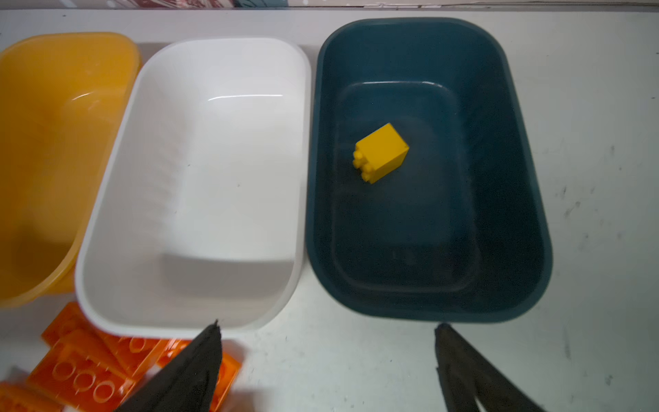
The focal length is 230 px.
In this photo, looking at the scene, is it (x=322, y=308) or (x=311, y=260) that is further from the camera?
(x=322, y=308)

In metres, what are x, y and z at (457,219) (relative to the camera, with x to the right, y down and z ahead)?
(0.123, 0.015, 0.222)

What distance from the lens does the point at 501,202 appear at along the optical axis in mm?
194

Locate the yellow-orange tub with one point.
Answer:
[35, 142]

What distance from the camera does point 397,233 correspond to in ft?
0.72

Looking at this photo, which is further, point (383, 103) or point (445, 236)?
point (383, 103)

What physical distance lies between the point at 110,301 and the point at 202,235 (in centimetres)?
8.2

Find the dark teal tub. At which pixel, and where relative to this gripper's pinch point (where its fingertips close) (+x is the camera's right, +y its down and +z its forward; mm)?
(517, 214), offset (146, -42, 83)

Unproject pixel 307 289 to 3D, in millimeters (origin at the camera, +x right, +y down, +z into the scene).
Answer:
(-20, 75, 214)

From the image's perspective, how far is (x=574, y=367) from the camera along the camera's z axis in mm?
187

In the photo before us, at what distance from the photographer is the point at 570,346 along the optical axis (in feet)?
0.63

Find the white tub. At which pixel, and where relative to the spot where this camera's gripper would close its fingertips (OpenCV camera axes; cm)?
(117, 214), offset (-17.0, -4.2, 9.4)

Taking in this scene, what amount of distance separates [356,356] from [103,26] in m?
0.52

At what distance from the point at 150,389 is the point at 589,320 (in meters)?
0.30

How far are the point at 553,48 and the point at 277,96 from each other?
34.0 cm

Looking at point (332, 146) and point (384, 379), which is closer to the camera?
point (384, 379)

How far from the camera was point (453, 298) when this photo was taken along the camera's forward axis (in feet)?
0.63

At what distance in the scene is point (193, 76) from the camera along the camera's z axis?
0.25m

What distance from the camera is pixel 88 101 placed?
28.6 cm

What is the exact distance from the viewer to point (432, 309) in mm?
151
